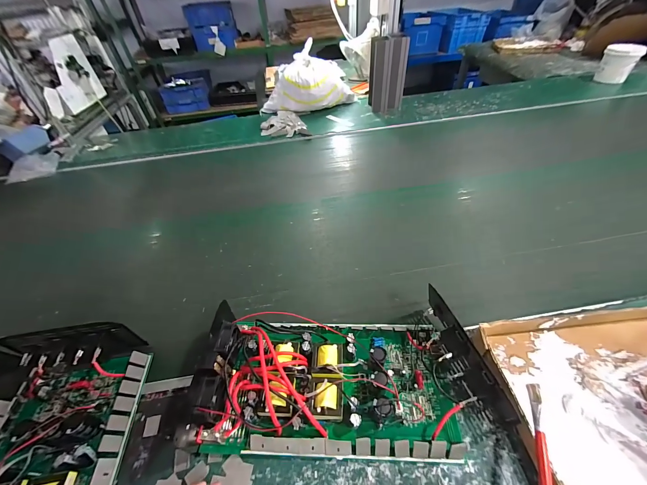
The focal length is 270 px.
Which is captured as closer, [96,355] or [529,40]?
[96,355]

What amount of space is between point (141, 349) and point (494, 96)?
58.12 inches

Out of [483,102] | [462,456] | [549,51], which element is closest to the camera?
[462,456]

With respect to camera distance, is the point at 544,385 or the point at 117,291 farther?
the point at 117,291

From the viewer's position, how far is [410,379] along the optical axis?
1.306ft

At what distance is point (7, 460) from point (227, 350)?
0.267m

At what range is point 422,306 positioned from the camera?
48.8 centimetres

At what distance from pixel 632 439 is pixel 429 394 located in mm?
229

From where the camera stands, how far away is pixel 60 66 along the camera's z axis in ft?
4.250

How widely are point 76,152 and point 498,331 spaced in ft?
4.919

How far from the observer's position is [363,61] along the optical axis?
54.19 inches

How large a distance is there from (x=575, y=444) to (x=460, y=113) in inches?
42.36

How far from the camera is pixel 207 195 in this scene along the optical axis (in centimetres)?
99.5

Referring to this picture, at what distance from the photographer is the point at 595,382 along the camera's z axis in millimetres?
373

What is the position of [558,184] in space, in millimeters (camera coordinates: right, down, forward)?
(585, -144, 676)

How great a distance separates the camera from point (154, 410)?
15.68 inches

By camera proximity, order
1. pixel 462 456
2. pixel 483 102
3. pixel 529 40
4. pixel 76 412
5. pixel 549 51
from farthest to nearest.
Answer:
pixel 529 40 → pixel 549 51 → pixel 483 102 → pixel 76 412 → pixel 462 456

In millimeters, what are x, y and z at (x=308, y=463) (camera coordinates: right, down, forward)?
(-19, 280, 344)

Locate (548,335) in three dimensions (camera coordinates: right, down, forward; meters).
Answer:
(0.359, 0.148, 0.433)

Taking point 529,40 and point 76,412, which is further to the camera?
point 529,40

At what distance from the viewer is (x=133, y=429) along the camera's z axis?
379mm

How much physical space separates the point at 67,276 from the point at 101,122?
1326mm

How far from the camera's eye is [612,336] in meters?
0.426
